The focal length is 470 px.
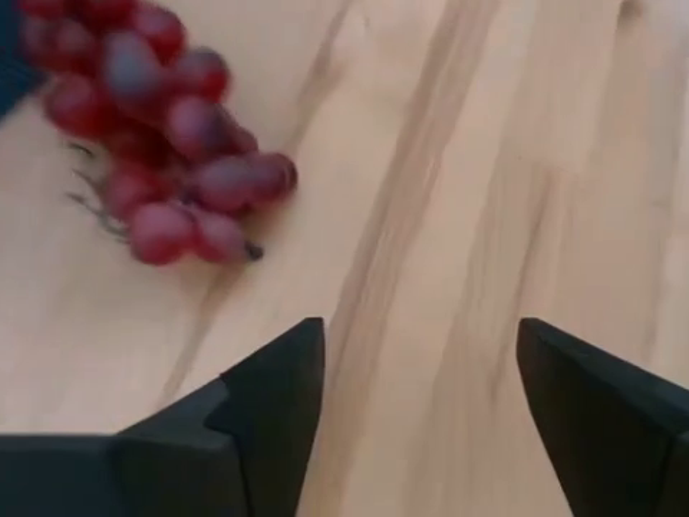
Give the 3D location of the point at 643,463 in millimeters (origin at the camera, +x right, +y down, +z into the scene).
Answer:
(41, 28, 60)

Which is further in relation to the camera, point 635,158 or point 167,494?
point 635,158

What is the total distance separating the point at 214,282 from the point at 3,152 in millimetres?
95

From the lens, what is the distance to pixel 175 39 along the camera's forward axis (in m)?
0.169

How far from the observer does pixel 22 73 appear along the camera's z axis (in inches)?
7.72

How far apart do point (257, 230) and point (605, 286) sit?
163mm

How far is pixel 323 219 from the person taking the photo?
0.200m

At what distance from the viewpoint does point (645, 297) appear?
0.214 metres

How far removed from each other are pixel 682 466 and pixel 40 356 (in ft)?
0.617

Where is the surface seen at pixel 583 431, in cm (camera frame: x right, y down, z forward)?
(4.0, 2.9, 7.5)

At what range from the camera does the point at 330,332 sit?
7.36 inches

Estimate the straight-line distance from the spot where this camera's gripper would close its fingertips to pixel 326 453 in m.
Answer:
0.087

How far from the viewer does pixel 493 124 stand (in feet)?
0.752

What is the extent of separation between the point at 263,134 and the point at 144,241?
0.086 metres

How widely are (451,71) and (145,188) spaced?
163 mm

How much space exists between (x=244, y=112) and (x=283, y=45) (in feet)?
0.136

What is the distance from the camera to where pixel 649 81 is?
256 millimetres

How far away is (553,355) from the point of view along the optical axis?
8.4 cm

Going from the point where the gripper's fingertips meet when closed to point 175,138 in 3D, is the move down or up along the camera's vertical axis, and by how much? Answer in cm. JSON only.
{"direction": "up", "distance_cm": 5.7}

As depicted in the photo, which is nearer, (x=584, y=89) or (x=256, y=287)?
(x=256, y=287)

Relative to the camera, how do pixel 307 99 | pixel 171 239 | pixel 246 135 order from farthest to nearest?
pixel 307 99 → pixel 246 135 → pixel 171 239

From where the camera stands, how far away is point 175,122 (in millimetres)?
147

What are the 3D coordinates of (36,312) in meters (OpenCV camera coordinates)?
(-0.110, 0.019, 0.173)

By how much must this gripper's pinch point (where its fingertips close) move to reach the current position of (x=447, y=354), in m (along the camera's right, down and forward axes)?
(0.025, 0.020, 0.083)

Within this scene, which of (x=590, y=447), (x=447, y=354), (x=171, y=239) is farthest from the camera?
(x=447, y=354)

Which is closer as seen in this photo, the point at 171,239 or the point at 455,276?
the point at 171,239

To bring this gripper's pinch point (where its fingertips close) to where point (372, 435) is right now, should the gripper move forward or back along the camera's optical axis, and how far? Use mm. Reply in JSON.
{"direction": "forward", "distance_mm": 69}
